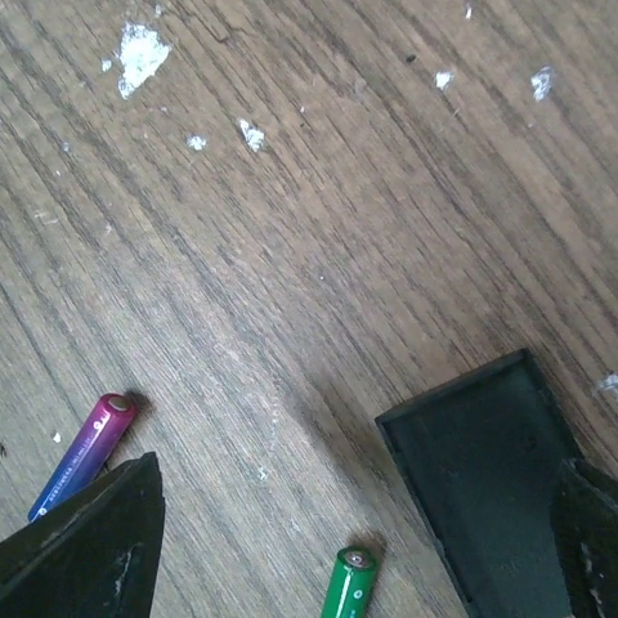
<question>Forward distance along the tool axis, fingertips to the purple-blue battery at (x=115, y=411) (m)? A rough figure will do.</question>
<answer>0.04</answer>
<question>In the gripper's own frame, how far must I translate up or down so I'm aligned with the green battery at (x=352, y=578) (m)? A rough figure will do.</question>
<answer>down by 0.04</answer>
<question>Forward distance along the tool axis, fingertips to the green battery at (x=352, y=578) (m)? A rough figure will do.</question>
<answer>0.01</answer>
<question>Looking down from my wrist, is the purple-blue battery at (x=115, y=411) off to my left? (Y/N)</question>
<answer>Y</answer>
